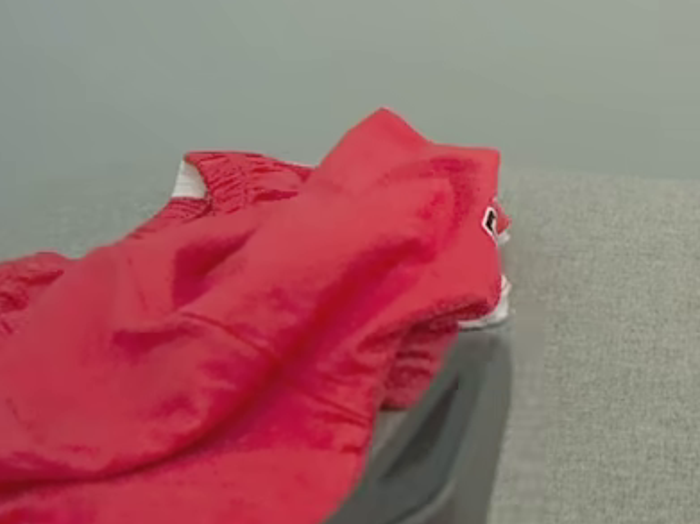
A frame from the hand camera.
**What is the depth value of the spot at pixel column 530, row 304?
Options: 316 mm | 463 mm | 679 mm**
316 mm

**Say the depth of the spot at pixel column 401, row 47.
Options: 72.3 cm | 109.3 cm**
72.3 cm

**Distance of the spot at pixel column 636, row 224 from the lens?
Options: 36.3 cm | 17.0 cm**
36.3 cm

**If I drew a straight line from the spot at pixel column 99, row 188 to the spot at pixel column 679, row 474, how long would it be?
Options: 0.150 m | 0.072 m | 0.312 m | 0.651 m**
0.312 m

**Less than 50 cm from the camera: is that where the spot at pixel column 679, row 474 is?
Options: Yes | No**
Yes

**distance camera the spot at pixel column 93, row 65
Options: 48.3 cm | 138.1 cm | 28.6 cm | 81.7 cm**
81.7 cm

